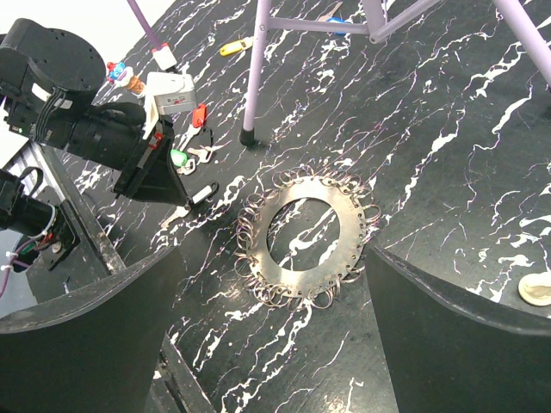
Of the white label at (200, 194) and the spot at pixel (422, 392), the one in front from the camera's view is the spot at pixel (422, 392).
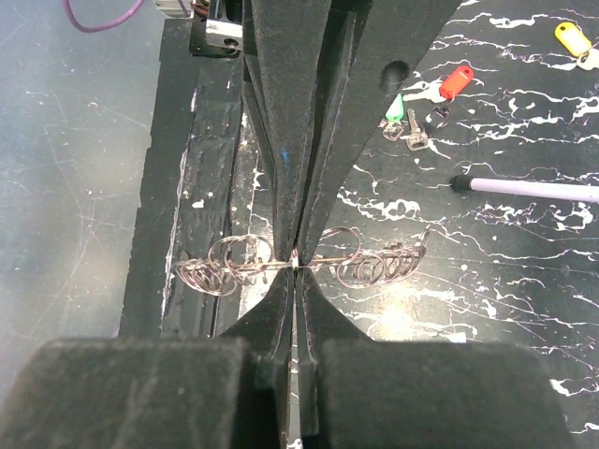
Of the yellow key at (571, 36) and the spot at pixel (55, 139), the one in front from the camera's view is the yellow key at (571, 36).
